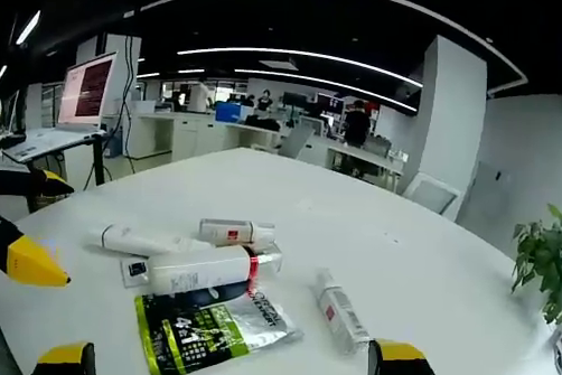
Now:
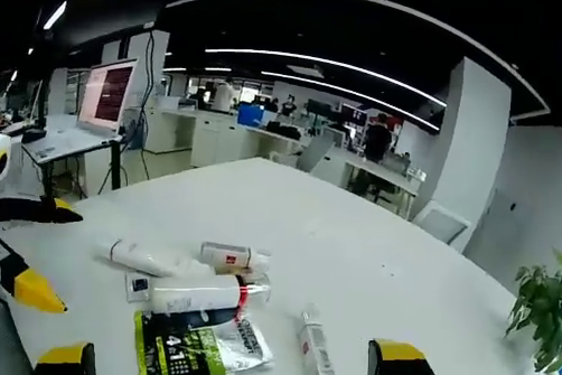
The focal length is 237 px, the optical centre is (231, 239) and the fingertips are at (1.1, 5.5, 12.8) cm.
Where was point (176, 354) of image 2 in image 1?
[188, 336]
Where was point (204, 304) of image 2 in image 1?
[212, 279]
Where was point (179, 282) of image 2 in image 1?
[182, 258]
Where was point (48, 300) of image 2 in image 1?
[48, 270]
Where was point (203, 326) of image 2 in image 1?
[214, 303]
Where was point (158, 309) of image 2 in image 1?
[161, 290]
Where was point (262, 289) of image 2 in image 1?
[272, 258]
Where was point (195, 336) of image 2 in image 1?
[207, 314]
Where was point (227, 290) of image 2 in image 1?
[237, 261]
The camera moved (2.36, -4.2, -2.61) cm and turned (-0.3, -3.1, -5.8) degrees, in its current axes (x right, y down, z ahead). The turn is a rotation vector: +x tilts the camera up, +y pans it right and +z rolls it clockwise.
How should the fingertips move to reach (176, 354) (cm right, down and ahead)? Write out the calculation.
Same point in image 1: (188, 336)
Lens distortion: too large to triangulate
Depth ≈ 24.6 cm
Right of the camera ≈ -6.4 cm
Down from the camera ≈ 13.2 cm
Offset = (right, down, depth) - fingertips = (-6.4, 13.2, 24.6) - (1.1, 5.5, 12.8) = (-7.5, 7.7, 11.8) cm
Would closing now pinch that exact spot? no
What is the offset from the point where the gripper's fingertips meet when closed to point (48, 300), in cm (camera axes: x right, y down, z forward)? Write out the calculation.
Same point in image 1: (48, 270)
Lens distortion: too large to triangulate
Depth ≈ 14.3 cm
Right of the camera ≈ -14.6 cm
Down from the camera ≈ 4.8 cm
Offset = (right, down, depth) - fingertips = (-14.6, 4.8, 14.3) - (1.1, 5.5, 12.8) = (-15.7, -0.7, 1.5) cm
Would closing now pinch that exact spot? no
